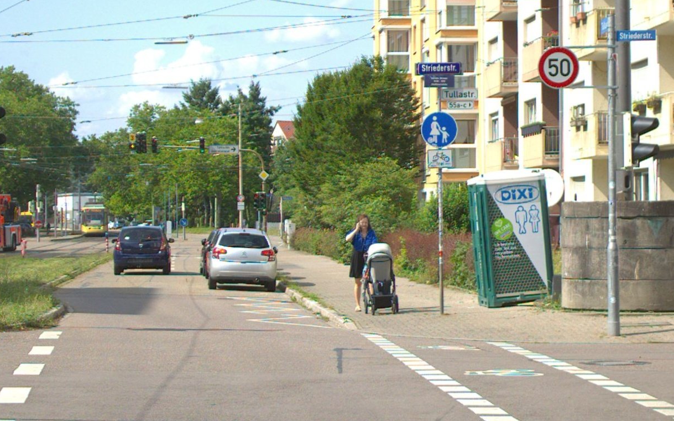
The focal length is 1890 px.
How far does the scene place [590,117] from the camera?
5308cm

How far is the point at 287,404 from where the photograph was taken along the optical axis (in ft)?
51.8

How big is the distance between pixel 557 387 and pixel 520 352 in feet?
19.1

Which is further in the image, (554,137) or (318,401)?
(554,137)

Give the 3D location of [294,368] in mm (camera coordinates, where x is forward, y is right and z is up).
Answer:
(19953, -444, -1661)

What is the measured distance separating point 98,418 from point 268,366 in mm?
6004

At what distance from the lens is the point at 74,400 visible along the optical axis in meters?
15.9

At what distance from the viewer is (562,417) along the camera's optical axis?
48.5 ft

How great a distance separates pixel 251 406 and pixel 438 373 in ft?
13.4

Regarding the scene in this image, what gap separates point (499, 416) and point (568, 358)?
7.23 metres

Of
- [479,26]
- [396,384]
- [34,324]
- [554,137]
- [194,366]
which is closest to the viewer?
[396,384]

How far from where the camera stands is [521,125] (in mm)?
69533

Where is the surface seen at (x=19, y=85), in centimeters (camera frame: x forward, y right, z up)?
(2705, -454, 177)

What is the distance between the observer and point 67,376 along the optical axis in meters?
18.4

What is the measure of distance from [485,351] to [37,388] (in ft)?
24.8

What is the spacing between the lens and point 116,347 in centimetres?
2296

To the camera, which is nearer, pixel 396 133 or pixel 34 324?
pixel 34 324

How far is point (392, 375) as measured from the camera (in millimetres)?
19271

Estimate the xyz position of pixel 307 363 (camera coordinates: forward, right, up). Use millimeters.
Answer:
(20878, -331, -1684)

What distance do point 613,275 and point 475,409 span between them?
14.8 m

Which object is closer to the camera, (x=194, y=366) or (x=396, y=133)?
(x=194, y=366)

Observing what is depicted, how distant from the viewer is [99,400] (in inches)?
631

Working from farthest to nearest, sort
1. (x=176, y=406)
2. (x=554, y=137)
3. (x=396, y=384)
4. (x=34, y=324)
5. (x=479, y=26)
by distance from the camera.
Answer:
(x=479, y=26)
(x=554, y=137)
(x=34, y=324)
(x=396, y=384)
(x=176, y=406)
